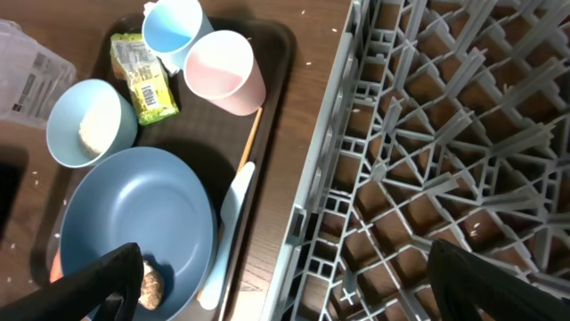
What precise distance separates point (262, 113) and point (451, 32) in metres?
0.235

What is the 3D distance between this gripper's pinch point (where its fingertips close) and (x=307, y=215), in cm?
16.3

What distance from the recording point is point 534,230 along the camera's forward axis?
262mm

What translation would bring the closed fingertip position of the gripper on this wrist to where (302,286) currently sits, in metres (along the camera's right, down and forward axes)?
(0.021, 0.097, 0.204)

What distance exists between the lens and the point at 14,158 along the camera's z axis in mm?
455

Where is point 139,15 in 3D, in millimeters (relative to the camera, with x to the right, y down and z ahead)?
(-219, -220, 439)

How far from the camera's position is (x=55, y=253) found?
0.398m

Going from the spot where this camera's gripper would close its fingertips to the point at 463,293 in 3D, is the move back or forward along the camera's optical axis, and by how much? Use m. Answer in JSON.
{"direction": "back", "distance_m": 0.022}

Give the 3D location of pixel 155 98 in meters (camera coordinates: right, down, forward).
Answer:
(-0.168, -0.080, 0.382)

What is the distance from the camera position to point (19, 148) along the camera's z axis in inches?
17.97

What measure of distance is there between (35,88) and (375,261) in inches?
19.69

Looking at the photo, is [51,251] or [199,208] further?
[51,251]

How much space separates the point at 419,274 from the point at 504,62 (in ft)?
0.771

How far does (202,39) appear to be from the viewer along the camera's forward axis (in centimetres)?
30.4

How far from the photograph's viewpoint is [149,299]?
32.3 centimetres

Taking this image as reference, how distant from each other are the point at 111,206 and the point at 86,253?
6.3 cm

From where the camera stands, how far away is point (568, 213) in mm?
248

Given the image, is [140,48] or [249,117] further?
[140,48]

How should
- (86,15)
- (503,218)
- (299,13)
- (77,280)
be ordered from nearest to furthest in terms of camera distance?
(77,280), (503,218), (299,13), (86,15)

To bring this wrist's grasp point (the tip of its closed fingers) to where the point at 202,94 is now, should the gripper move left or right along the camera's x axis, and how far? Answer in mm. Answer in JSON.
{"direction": "left", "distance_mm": 80}

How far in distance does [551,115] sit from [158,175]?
17.19 inches

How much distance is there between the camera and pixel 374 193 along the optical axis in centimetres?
31.1

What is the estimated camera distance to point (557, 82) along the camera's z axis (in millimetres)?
284

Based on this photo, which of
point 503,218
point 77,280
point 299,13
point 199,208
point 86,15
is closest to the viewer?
point 77,280

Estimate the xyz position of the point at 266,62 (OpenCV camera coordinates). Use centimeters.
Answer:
(-2.0, -12.5, 37.6)

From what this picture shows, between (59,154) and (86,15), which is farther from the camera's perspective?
(86,15)

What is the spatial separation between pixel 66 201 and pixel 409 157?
18.01 inches
